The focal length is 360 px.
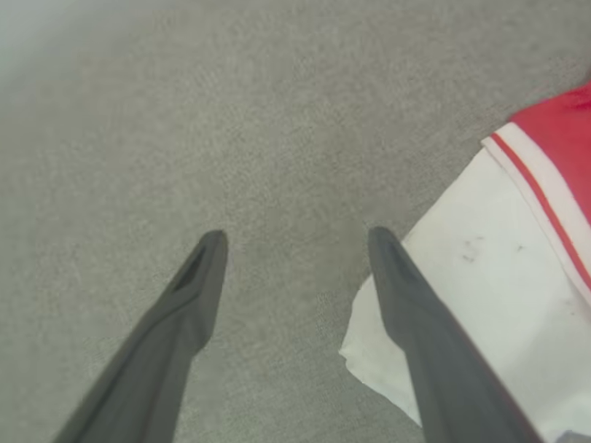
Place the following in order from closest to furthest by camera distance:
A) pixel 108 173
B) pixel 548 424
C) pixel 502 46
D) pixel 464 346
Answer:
1. pixel 464 346
2. pixel 548 424
3. pixel 502 46
4. pixel 108 173

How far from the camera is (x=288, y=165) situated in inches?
7.86

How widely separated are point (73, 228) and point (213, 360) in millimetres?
120

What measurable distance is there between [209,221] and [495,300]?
15.4 cm

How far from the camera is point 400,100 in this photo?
0.192m

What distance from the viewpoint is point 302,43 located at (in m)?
0.214

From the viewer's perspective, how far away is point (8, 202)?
0.793ft

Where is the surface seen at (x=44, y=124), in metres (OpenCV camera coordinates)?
(-0.173, -0.067, 0.249)

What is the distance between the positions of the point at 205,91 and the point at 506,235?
0.189 metres

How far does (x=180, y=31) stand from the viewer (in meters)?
0.240

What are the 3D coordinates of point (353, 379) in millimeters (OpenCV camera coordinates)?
(29, 78, 176)

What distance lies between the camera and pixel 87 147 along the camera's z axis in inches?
9.24

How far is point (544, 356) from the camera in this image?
16.1 cm

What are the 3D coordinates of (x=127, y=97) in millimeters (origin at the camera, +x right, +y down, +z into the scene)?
(-110, -82, 237)

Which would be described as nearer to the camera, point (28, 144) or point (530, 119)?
point (530, 119)

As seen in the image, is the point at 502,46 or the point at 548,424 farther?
the point at 502,46

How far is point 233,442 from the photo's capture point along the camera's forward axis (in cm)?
18.4

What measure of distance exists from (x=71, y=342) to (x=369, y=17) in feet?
0.853

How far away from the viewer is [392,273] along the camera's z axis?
3.35 inches

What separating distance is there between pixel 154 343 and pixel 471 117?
182 mm

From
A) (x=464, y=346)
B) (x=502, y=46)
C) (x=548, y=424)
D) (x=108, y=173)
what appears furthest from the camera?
(x=108, y=173)

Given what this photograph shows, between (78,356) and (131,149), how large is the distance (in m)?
0.126

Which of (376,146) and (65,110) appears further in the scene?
(65,110)
